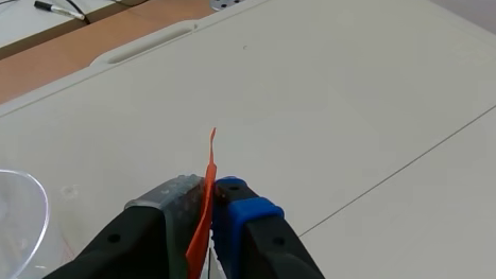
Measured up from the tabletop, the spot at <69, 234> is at 0.0 centimetres.
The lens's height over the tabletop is 25.4 centimetres.
